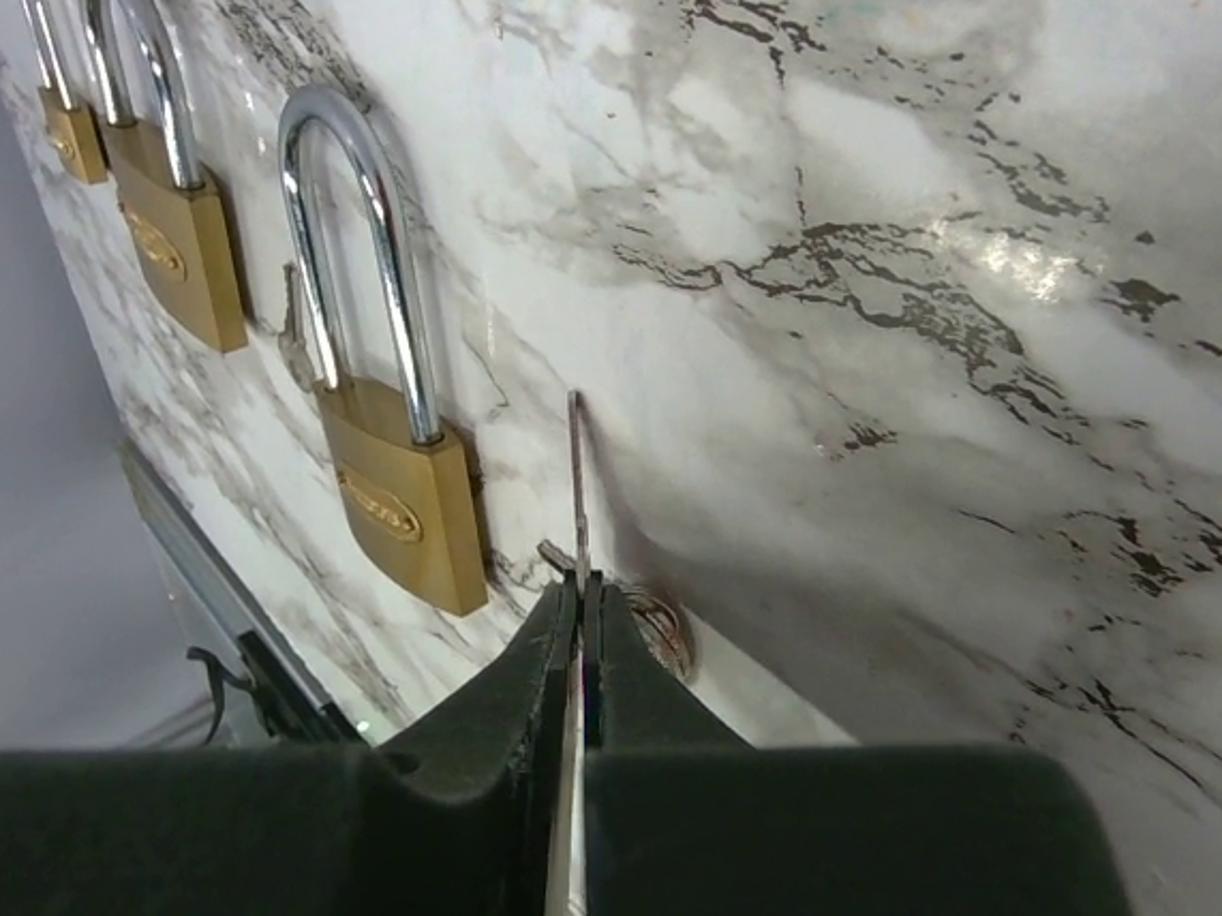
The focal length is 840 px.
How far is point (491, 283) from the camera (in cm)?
15.6
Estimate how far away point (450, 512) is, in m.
0.187
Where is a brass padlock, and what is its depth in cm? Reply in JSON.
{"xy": [396, 456], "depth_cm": 18.4}
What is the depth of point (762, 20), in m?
0.094
